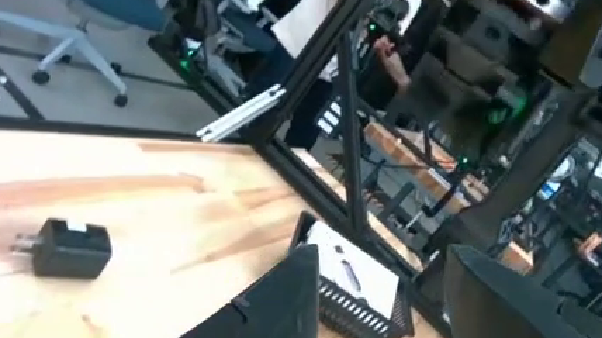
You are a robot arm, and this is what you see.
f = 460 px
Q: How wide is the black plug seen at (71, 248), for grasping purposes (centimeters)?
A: 3.8 centimeters
